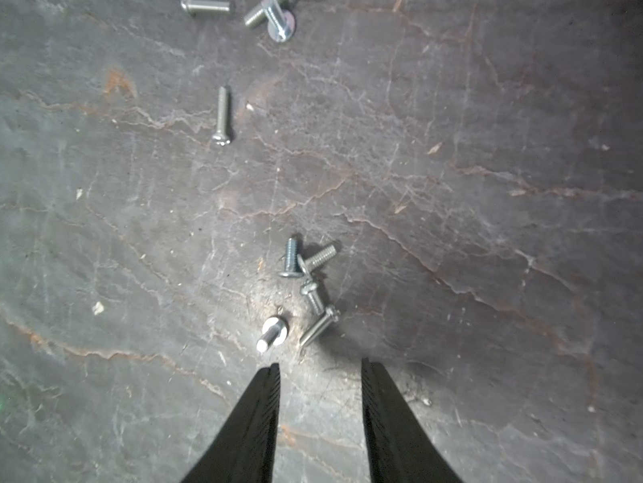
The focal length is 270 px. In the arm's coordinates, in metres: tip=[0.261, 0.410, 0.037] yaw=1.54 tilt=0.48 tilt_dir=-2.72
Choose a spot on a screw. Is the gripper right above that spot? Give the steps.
Screw: at (330, 317)
Spot straight below the gripper: (334, 354)
Error right in the picture ≈ -0.001 m
Error up in the picture ≈ 0.016 m
Picture right, in the arm's axes = (cos(yaw), sin(yaw)) = (cos(1.54), sin(1.54)) = (0.031, 1.000)
Picture up, in the arm's axes = (-sin(yaw), cos(yaw)) = (-1.000, 0.031)
Move = error right × picture right + error up × picture up = -0.001 × (0.031, 1.000) + 0.016 × (-1.000, 0.031) = (-0.016, -0.001) m
Target = tip + move = (0.261, 0.410) + (-0.016, -0.001) = (0.245, 0.409) m
Distance to move = √((-0.016)² + (-0.001)²) = 0.016 m
Lined up (within 0.02 m)? 0.016 < 0.02, so yes
